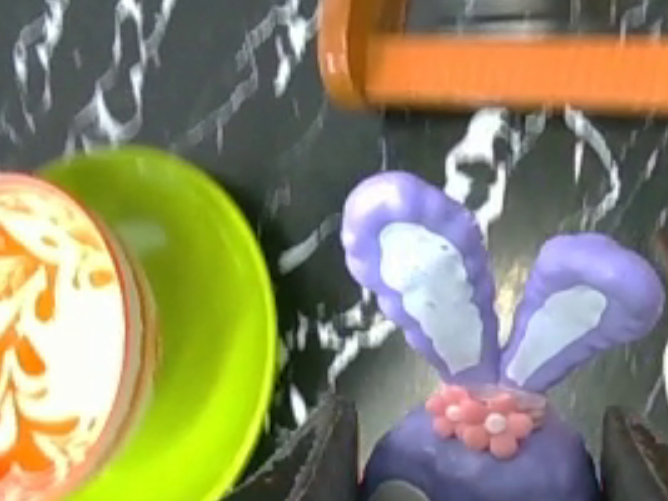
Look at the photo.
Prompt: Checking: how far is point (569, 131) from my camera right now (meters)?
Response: about 0.321 meters

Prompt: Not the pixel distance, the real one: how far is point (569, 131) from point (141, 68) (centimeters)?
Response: about 17.9 centimeters

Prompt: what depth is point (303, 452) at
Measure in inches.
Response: about 4.7 inches

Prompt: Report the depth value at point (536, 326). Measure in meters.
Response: about 0.121 meters

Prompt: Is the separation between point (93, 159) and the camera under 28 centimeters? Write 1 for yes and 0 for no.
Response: 0

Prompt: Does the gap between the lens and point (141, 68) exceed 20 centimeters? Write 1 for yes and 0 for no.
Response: 1

